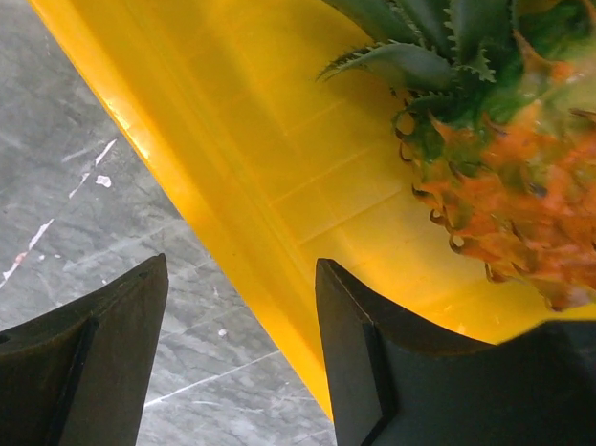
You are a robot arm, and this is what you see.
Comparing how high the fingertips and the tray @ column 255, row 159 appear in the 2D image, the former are lower.
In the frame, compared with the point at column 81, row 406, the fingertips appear higher.
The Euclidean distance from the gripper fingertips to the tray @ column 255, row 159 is 0.076 m.
